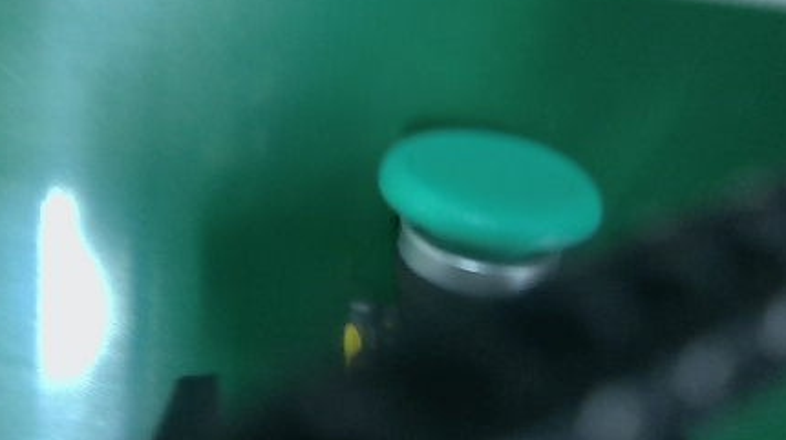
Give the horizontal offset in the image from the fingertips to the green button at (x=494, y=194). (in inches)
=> right: 0.7 in
